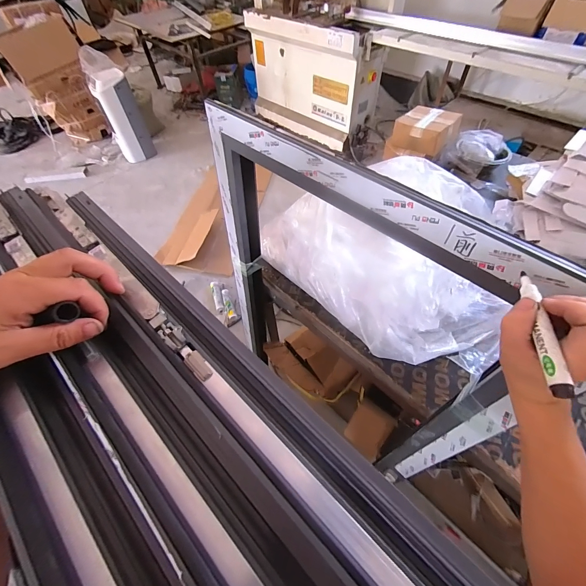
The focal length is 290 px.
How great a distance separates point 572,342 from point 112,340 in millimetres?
403

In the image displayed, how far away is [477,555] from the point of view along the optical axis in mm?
1066

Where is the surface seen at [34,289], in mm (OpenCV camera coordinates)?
(-201, -3, 227)

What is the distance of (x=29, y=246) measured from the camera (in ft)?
1.141

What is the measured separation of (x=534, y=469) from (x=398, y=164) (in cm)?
80.9

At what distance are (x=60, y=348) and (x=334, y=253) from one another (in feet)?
1.901

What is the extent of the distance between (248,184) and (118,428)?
55.6 cm

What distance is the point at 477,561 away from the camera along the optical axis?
107.5 cm

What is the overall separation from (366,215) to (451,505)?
52.28 inches

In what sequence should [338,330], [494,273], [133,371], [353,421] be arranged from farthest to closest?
[353,421] → [338,330] → [494,273] → [133,371]

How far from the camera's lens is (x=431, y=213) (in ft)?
1.153

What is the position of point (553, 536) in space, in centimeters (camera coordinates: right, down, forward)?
(24.7, 23.0, 27.7)

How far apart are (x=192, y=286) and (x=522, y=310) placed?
76.00 inches

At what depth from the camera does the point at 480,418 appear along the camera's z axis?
48.2 cm

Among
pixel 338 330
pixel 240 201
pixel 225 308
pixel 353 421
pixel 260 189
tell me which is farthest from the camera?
pixel 260 189

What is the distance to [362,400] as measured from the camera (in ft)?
3.995

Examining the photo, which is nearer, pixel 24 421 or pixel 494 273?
pixel 24 421

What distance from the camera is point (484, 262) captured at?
0.336 meters

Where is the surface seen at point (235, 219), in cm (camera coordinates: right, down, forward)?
(-14.0, -17.9, 71.6)

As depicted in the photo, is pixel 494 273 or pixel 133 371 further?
pixel 494 273

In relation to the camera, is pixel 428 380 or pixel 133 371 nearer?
pixel 133 371

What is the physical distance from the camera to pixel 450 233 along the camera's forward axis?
346mm

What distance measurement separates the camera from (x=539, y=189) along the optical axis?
0.958 m
